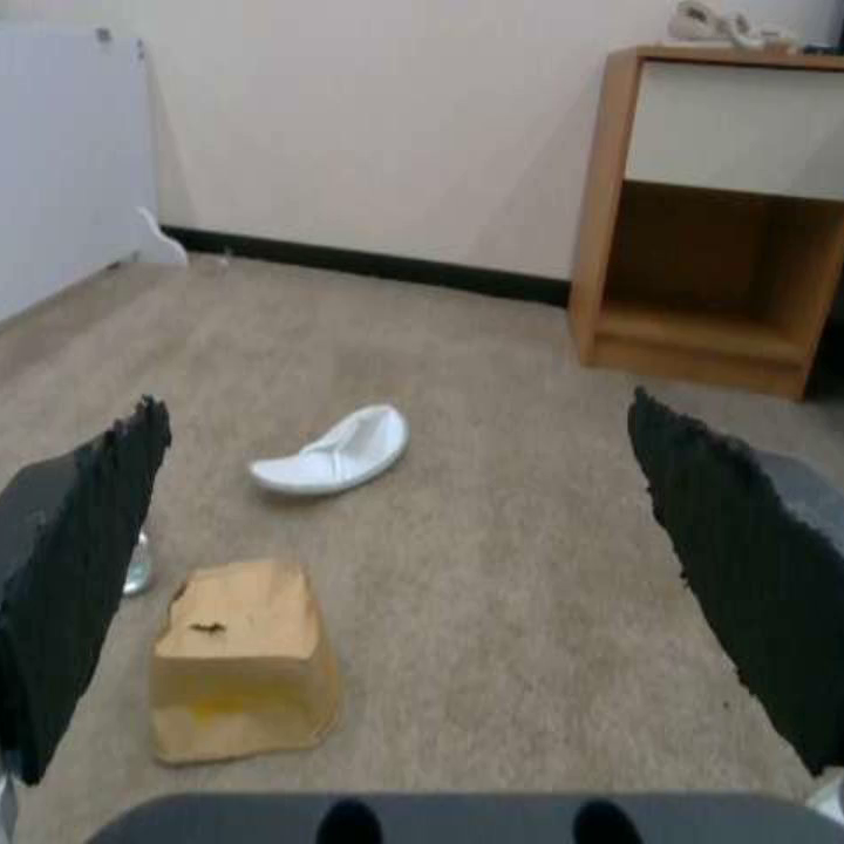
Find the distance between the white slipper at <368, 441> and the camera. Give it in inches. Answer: 32.2
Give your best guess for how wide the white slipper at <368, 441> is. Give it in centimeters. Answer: 7.8
